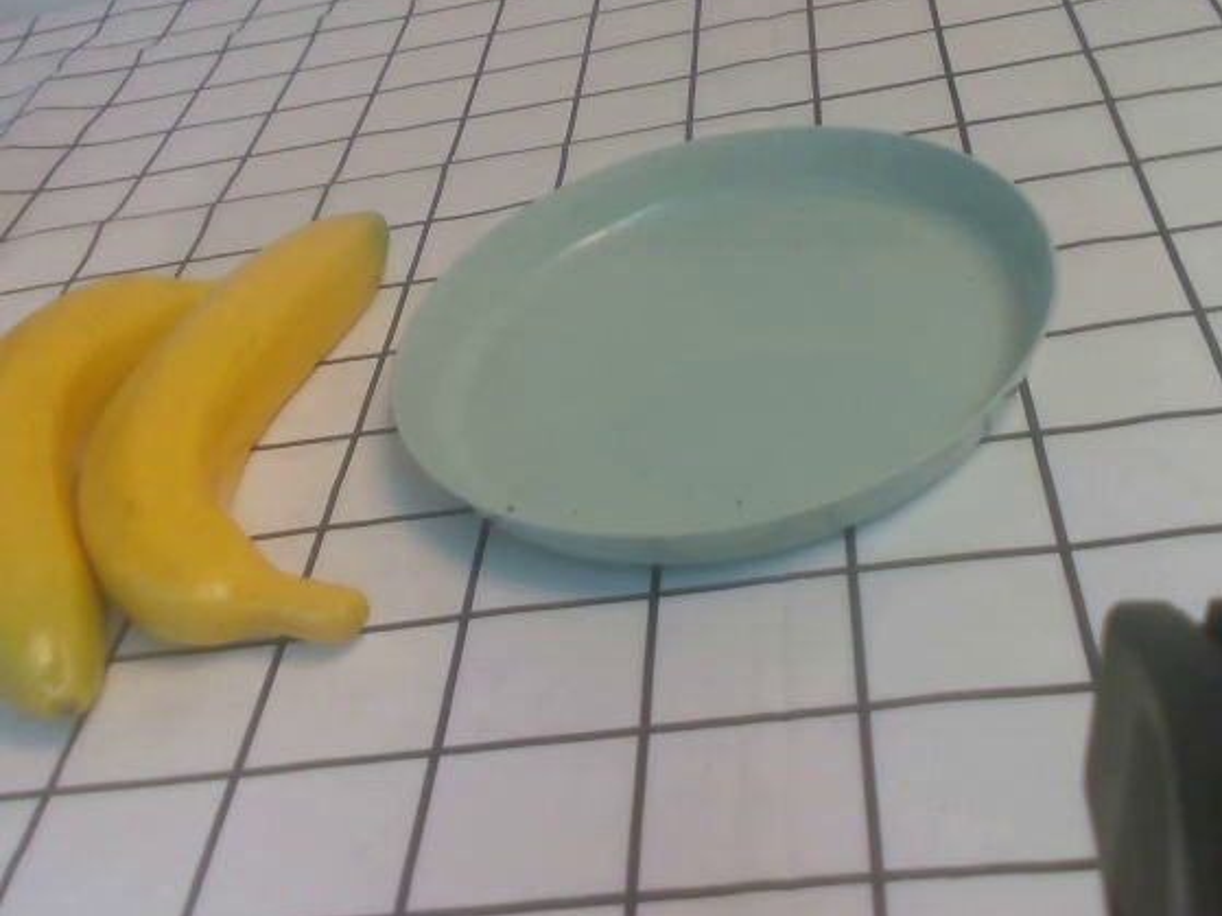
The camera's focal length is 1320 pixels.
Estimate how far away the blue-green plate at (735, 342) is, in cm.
38.3
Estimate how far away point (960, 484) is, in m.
0.345
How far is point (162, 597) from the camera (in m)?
0.337
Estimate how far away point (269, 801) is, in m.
0.316
